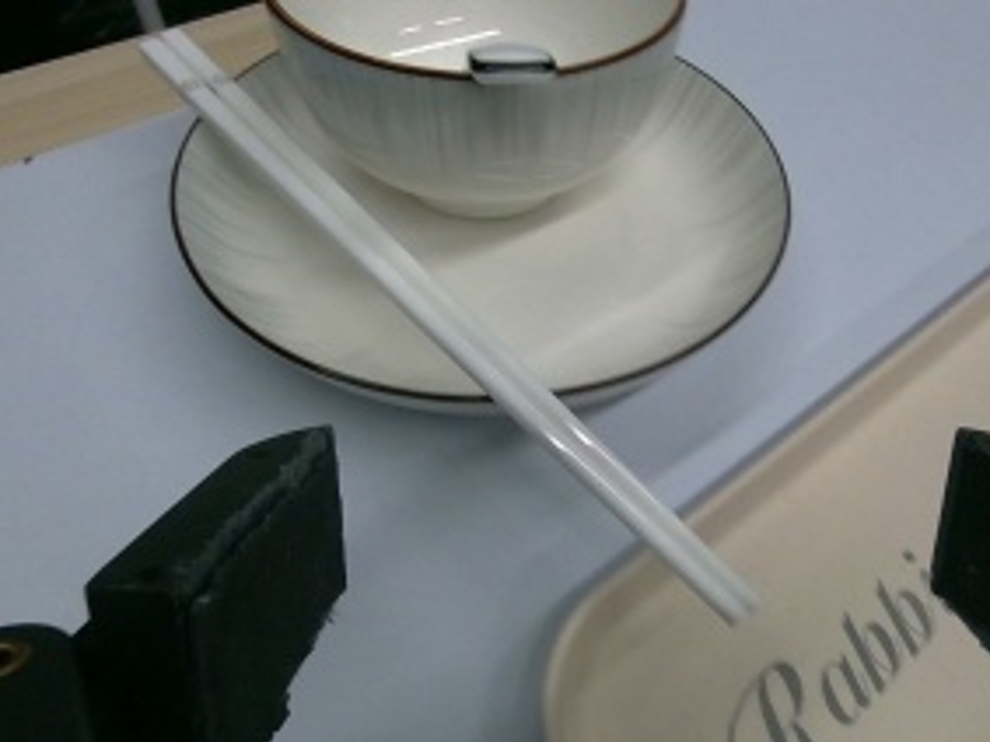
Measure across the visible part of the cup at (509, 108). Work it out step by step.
Actual size ≈ 9.3 cm
Endpoints: (309, 108), (652, 108)
Apparent size = 652 − 309 = 343 px
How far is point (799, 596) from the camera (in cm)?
18.9
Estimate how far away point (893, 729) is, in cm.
17.3
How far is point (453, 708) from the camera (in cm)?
17.0
